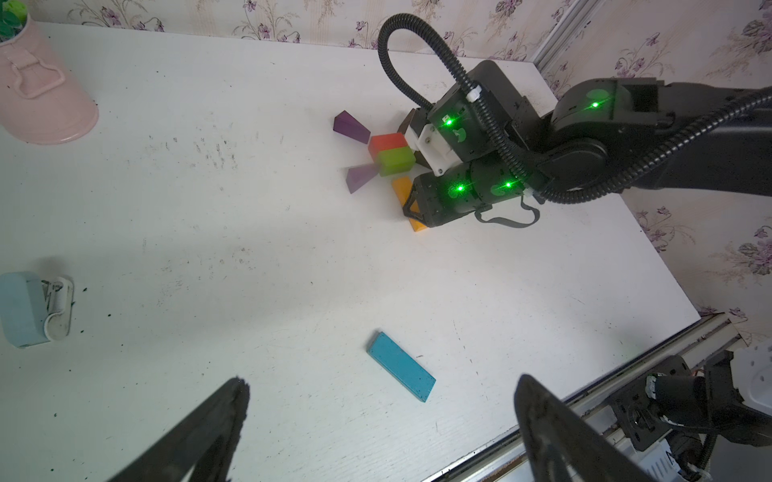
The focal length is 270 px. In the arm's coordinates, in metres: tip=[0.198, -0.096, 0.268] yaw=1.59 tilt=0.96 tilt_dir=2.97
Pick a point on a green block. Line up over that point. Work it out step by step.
Green block: at (395, 159)
Spot straight below the gripper: (324, 385)
Error right in the image ~ 0.086 m
Error up in the image ~ 0.311 m
Image right, in the arm's axes = (cos(yaw), sin(yaw)) = (cos(1.59), sin(1.59)) = (-0.019, 1.000)
Image up, in the arm's axes = (-sin(yaw), cos(yaw)) = (-1.000, -0.019)
Move = error right * image right + error up * image up = 0.086 * (-0.019, 1.000) + 0.311 * (-1.000, -0.019) = (-0.313, 0.080) m
New position = tip + move = (0.198, -0.096) + (-0.313, 0.080) = (-0.115, -0.016) m
Length of the move = sqrt((-0.313)**2 + 0.080**2) = 0.323 m
Lined up before the move (within 0.02 m)? 0.323 >= 0.02, so no
